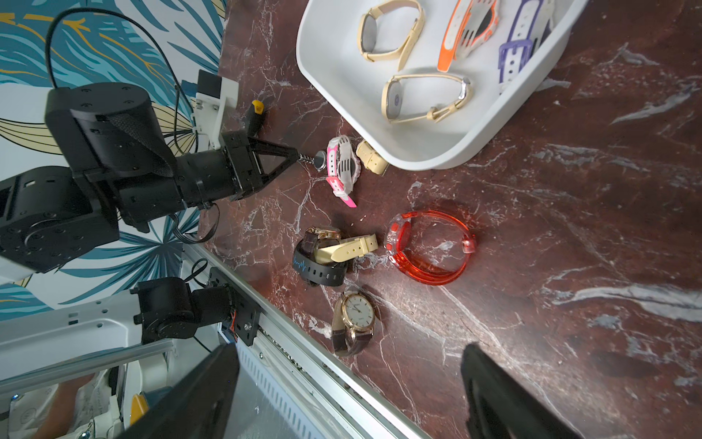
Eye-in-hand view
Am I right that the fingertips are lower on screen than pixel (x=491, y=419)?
no

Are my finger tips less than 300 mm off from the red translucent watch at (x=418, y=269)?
yes

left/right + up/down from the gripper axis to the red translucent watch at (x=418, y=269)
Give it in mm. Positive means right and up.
(71, -66)

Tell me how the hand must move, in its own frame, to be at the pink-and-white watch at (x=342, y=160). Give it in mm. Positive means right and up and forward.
(-5, 14, 217)

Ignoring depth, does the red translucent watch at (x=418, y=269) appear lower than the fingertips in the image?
no

